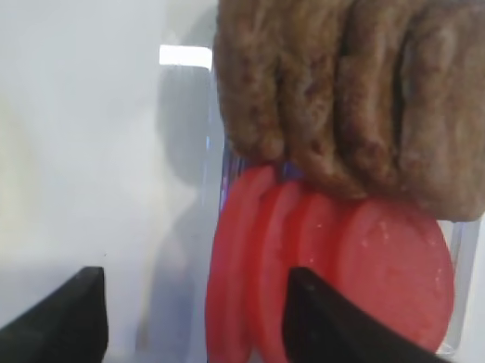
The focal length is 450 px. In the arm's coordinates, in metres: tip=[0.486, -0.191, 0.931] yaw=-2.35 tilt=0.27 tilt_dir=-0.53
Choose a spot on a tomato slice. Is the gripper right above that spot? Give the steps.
Tomato slice: pixel (228, 340)
Where the gripper would land: (201, 274)
Error right in the picture ≈ 0.010 m
Error up in the picture ≈ -0.024 m
Picture right, in the arm's axes = (cos(yaw), sin(yaw)) = (cos(-2.35), sin(-2.35)) = (-0.703, -0.711)
Picture up, in the arm's axes = (-sin(yaw), cos(yaw)) = (0.711, -0.703)
Move = error right · picture right + error up · picture up = 0.010 · (-0.703, -0.711) + (-0.024) · (0.711, -0.703) = (-0.024, 0.010) m
New position = tip + move = (0.486, -0.191) + (-0.024, 0.010) = (0.462, -0.181) m
Length of the move = √((-0.024)² + 0.010²) = 0.026 m
Lined up (within 0.02 m)? 0.026 ≥ 0.02, so no
